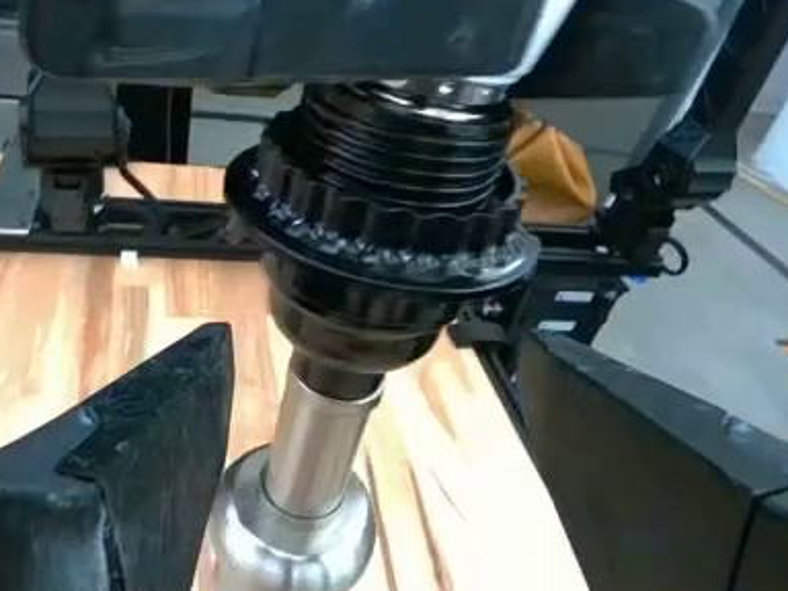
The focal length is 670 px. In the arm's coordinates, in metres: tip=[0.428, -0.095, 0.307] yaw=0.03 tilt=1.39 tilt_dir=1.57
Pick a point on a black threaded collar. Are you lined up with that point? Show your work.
Black threaded collar: pixel (388, 191)
Where the gripper would land if lowered vertically: (358, 356)
Offset right in the picture ≈ -0.002 m
Offset up in the picture ≈ 0.005 m
Picture right, in the arm's axes = (cos(yaw), sin(yaw)) = (cos(0.03), sin(0.03)) = (1.000, 0.030)
Picture up, in the arm's axes = (-sin(yaw), cos(yaw)) = (-0.030, 1.000)
Move = offset right × picture right + offset up × picture up = -0.002 × (1.000, 0.030) + 0.005 × (-0.030, 1.000) = (-0.002, 0.005) m
Goal = tip + move = (0.428, -0.095) + (-0.002, 0.005) = (0.426, -0.090) m
Distance to move = √((-0.002)² + 0.005²) = 0.005 m
Lined up (within 0.02 m)? 0.005 < 0.02, so yes
